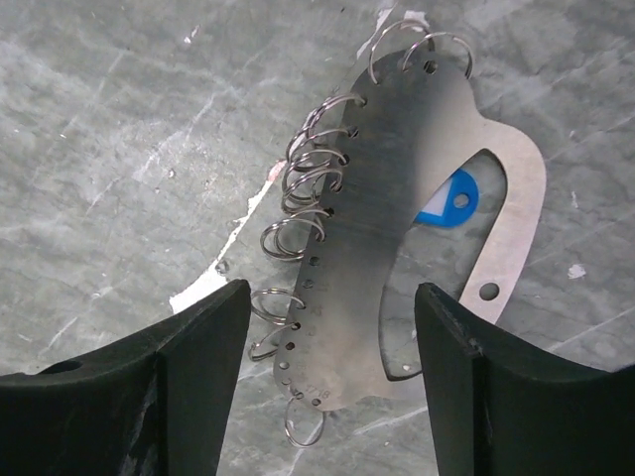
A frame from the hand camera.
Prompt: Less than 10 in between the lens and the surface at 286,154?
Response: yes

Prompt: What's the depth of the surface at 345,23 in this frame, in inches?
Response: roughly 5.5 in

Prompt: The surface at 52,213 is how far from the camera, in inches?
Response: roughly 7.0 in

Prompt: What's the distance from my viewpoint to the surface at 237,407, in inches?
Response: roughly 7.9 in

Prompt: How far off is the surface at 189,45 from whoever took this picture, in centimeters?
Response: roughly 14.8 cm

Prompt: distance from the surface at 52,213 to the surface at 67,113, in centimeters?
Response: roughly 4.1 cm

